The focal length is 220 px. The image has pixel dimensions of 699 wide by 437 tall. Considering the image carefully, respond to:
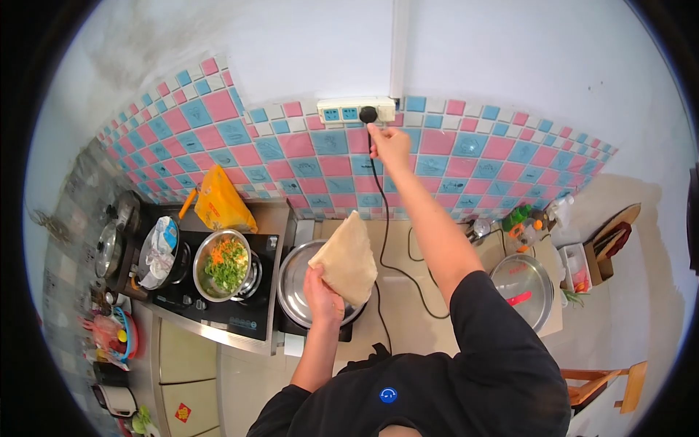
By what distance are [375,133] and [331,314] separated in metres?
0.362

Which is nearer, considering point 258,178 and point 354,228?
point 354,228

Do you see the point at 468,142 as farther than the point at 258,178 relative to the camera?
No

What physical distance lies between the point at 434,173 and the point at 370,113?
350mm

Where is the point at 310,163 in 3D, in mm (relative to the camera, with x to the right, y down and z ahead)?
(-173, -177, 673)

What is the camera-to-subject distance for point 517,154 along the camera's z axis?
0.587m

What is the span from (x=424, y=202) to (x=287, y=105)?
1.303ft

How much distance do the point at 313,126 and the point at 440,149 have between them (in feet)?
1.204

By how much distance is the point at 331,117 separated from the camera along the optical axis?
47.5cm

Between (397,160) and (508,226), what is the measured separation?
3.075 feet

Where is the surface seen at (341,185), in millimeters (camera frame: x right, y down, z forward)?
(-87, -125, 803)

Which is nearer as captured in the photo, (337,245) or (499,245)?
(337,245)

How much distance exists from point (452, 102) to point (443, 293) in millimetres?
428

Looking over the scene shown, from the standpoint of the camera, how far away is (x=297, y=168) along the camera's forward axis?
69.8cm

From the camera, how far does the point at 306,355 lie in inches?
13.77

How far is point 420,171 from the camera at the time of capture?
0.707m

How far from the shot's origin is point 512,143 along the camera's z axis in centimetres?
54.6

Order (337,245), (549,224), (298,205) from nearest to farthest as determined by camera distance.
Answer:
(337,245), (298,205), (549,224)

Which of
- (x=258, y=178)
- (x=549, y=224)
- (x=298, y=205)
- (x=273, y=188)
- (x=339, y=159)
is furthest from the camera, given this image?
(x=549, y=224)

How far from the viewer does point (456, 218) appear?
97.5 cm

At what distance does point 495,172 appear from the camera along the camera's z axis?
2.228ft

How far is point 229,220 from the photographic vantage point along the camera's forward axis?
0.732m

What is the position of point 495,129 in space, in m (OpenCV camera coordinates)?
(0.363, -0.252, 0.510)
